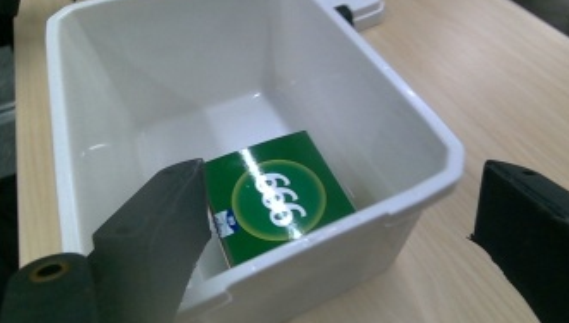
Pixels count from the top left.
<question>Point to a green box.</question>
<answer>[279, 198]</answer>
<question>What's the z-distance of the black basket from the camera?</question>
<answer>I can't tell, because I don't see any black basket.</answer>
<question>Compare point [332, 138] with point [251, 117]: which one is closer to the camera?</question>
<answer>Point [332, 138] is the nearer one.</answer>
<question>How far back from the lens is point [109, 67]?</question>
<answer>I'd estimate 304mm.</answer>
